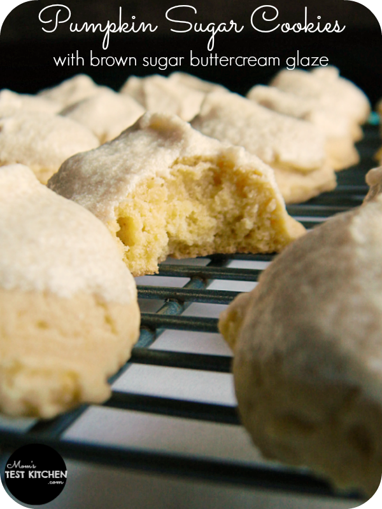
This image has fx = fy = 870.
distance from camera to the broken cookie half in centimeters? A rough figure will do. Digits only. 20
What's the real length of the broken cookie half, longest dimension in centimeters? A rough figure will do. Digits only. 6
